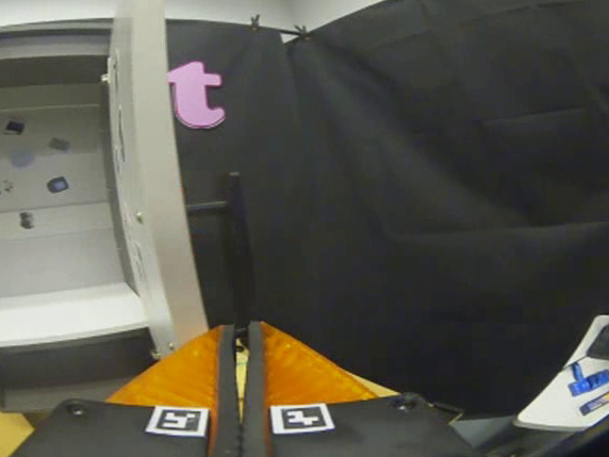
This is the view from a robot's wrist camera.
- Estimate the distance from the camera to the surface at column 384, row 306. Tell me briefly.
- About 46.4 inches.
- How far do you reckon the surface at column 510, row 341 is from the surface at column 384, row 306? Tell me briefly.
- 18.7 inches or so.
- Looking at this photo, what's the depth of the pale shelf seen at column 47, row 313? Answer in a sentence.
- I'd say 20.0 inches.
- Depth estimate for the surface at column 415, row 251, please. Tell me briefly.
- Somewhere near 42.8 inches.
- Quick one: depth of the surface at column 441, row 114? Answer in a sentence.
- I'd say 38.6 inches.
